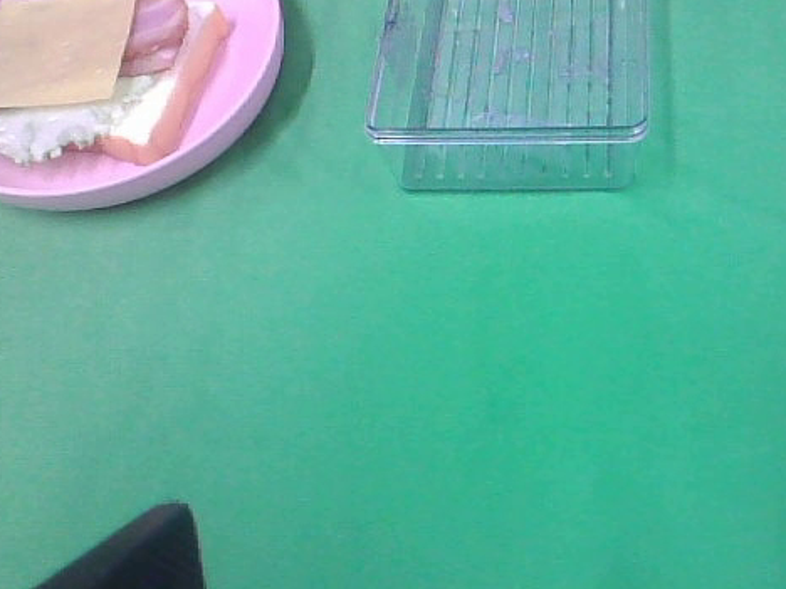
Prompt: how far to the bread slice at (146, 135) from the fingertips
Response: approx. 38.2cm

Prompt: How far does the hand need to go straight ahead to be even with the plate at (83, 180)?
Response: approx. 34.1cm

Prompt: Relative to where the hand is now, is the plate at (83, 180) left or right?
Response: left

